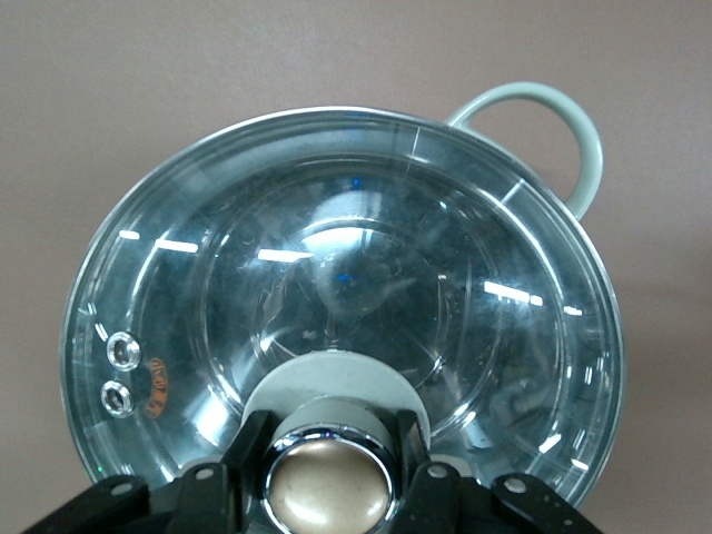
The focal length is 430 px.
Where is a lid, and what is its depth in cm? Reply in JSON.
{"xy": [382, 236], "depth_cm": 21.6}
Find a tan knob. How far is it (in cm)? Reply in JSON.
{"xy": [327, 486], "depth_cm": 13.4}
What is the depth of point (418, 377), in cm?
21.8
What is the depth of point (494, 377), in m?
0.217
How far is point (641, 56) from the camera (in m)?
0.276
